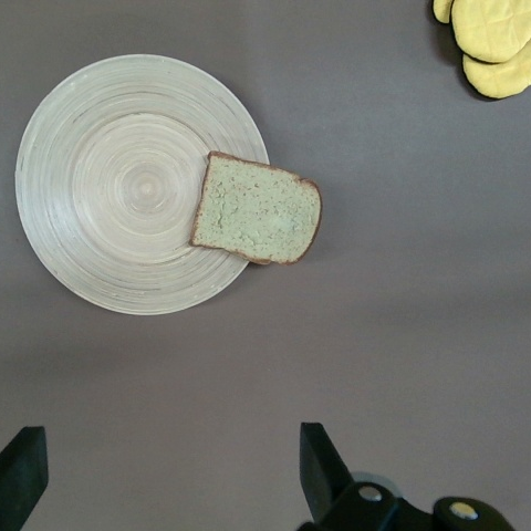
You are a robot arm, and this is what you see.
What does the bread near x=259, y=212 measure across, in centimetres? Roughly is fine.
14 centimetres
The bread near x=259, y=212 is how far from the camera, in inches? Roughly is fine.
20 inches
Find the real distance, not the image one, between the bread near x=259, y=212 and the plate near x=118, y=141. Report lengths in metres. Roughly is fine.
0.19 metres
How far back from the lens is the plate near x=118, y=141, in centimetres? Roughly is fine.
53 centimetres
